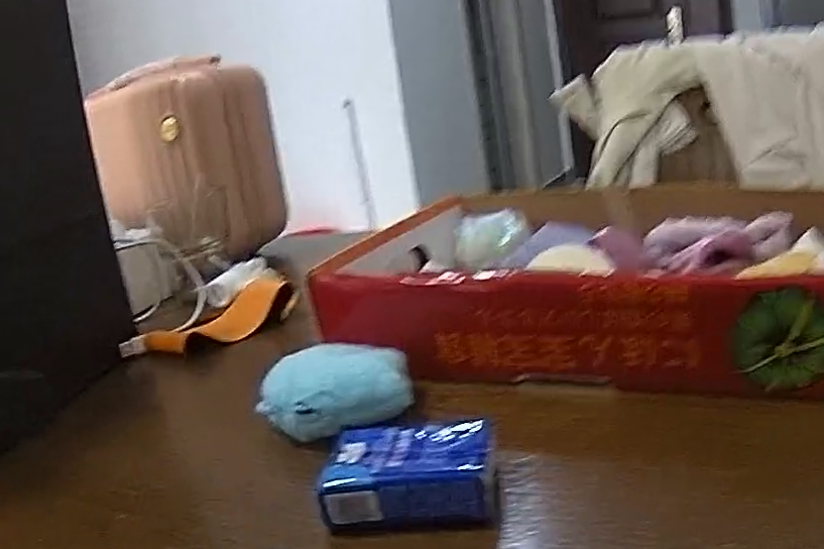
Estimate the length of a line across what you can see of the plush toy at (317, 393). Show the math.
Physical size ≈ 8.7 cm
Edge pixels: (257, 412), (406, 366)
Size in pixels = √((406 - 257)² + (412 - 366)²) = 156 px
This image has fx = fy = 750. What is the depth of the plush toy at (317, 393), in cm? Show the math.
Distance from the camera = focal length × physical size / size in pixels = 750 × 8.7 / 156 = 41.8 cm
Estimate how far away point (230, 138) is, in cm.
74.4
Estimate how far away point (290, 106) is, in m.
2.987
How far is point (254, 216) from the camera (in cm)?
79.4
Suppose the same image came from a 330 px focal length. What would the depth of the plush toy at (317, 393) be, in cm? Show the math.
Distance from the camera = focal length × physical size / size in pixels = 330 × 8.7 / 156 = 18.4 cm
